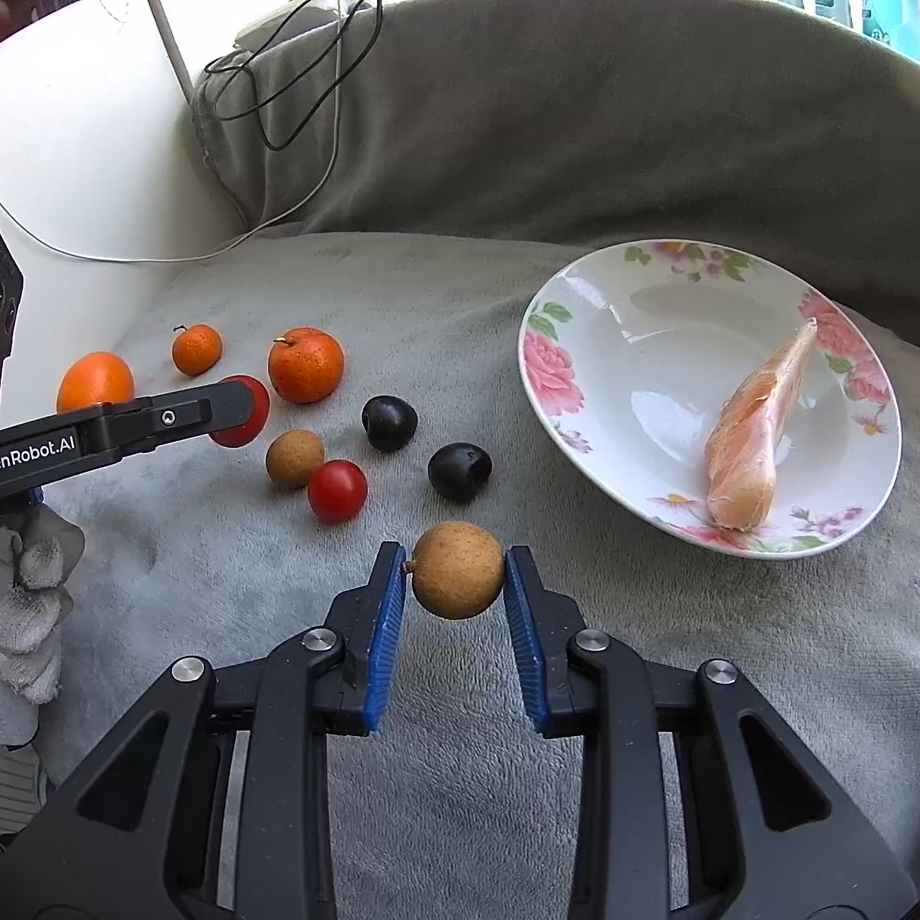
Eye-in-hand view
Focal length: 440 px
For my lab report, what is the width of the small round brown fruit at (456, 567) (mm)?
25 millimeters
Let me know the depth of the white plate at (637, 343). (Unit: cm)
19.3 centimeters
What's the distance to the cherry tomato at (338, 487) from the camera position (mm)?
164 millimeters
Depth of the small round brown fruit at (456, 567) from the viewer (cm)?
10.7 centimeters
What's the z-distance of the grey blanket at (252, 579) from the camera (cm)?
16.3 centimeters
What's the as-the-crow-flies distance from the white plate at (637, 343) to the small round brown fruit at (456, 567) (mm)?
147 millimeters
